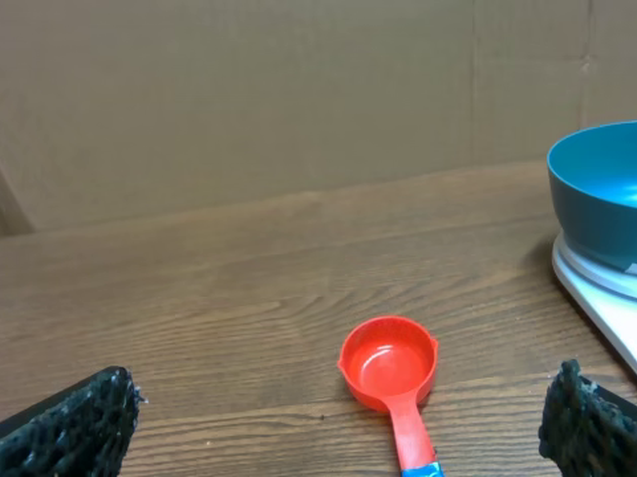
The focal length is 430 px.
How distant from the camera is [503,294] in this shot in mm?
352

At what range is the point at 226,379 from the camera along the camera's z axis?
333 mm

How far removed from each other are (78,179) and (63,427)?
63.8cm

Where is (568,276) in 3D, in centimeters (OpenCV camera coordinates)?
(19.6, 3.0, 32.4)

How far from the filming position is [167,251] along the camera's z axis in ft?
1.77

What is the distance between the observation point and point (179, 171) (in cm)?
61.7

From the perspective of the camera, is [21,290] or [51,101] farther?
[51,101]

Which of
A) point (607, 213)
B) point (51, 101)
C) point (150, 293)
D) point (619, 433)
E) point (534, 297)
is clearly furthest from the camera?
point (51, 101)

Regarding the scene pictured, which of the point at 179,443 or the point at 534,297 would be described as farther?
the point at 534,297

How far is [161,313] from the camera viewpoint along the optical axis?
426 mm

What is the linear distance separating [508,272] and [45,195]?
630 millimetres

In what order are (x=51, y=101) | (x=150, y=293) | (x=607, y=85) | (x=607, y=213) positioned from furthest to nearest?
1. (x=51, y=101)
2. (x=607, y=85)
3. (x=150, y=293)
4. (x=607, y=213)

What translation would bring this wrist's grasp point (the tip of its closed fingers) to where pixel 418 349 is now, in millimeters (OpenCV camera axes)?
(64, 43, 200)

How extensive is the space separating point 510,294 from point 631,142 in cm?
17.3

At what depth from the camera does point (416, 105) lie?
55.9cm

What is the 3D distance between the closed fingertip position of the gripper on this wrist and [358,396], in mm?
192

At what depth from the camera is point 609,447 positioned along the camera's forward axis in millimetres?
71

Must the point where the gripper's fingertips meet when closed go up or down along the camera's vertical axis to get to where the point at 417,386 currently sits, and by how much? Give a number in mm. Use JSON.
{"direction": "down", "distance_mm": 64}

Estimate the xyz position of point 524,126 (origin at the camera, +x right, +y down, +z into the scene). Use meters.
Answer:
(0.280, -0.152, 0.566)

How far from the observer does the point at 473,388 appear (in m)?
0.28

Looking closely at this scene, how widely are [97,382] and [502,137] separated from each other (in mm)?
595

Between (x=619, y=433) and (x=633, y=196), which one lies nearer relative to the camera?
(x=619, y=433)

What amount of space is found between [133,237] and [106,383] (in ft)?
1.78

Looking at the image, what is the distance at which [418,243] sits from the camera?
447mm

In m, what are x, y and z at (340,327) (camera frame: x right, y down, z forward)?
(0.019, 0.074, 0.358)

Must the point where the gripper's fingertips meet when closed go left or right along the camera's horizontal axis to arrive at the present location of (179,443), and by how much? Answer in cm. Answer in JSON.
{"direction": "left", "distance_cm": 9.7}

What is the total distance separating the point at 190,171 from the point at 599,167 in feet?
1.63
